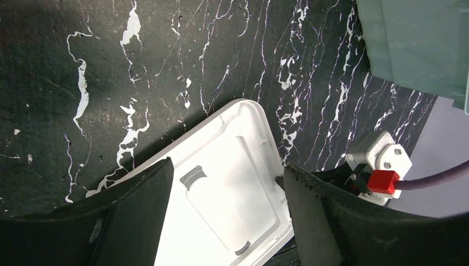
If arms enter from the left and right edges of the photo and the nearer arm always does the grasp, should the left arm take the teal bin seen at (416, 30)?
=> no
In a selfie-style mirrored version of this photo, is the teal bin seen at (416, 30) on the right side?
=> no
